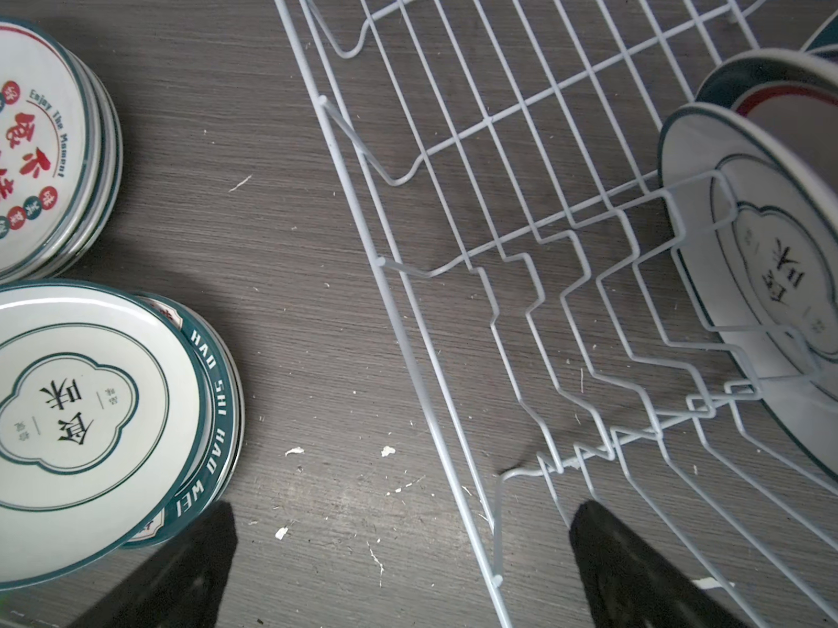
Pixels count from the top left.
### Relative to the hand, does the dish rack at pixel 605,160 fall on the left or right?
I'm going with right.

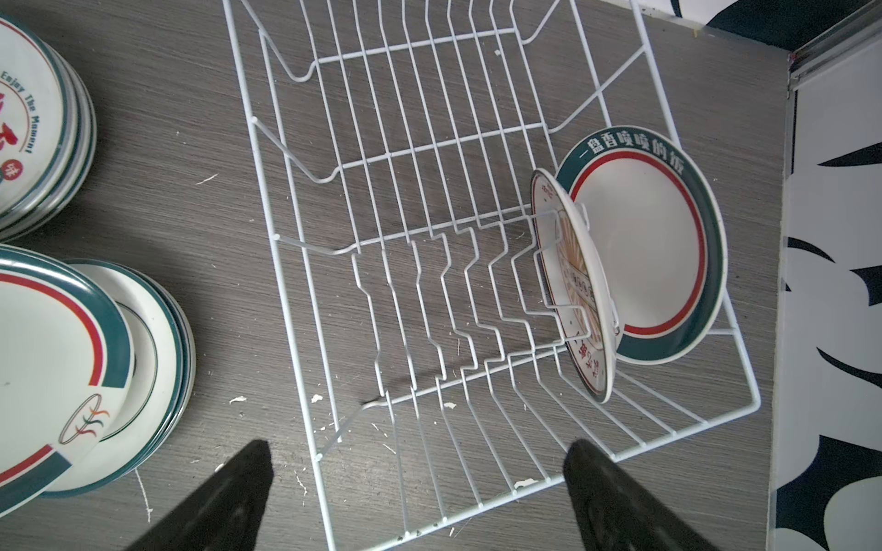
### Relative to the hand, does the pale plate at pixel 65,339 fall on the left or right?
I'm going with left.

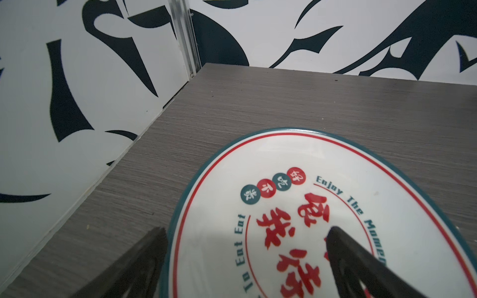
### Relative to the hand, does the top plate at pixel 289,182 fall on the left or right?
I'm going with right.

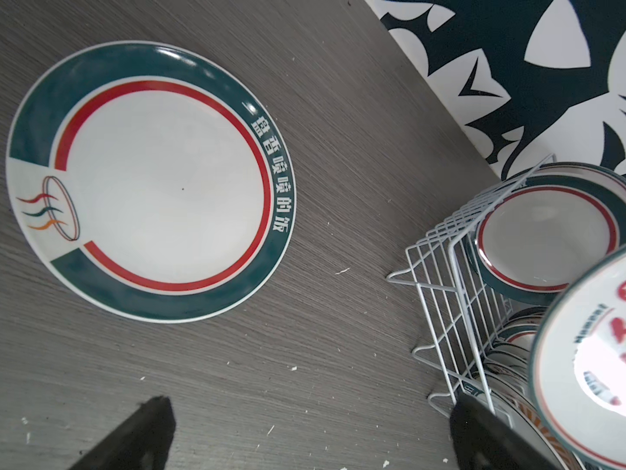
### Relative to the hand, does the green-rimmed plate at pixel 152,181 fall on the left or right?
I'm going with left.

